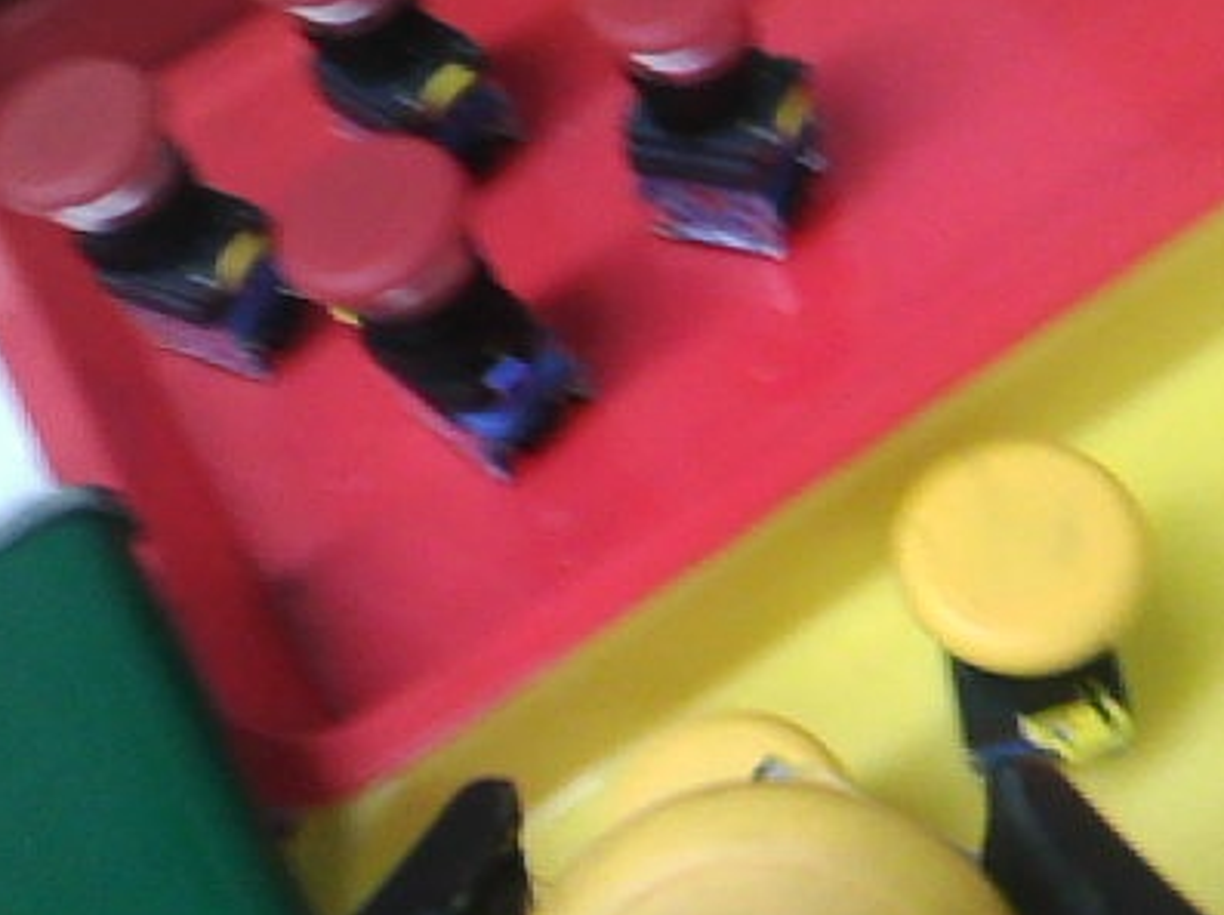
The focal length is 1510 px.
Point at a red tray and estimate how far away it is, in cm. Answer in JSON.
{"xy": [1077, 1], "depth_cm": 37.2}
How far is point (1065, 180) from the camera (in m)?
0.349
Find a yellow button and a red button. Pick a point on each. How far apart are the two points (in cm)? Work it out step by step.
Yellow button: at (1022, 543), depth ≈ 23.2 cm
Red button: at (371, 226), depth ≈ 28.2 cm
Offset across the image ≈ 12.5 cm
Depth offset = 28.2 − 23.2 = 5.0 cm
Total distance = √(offset across the image² + depth offset²) = √(12.5² + 5.0²) = 13.5 cm
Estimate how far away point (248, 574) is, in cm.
33.6
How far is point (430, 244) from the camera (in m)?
0.279
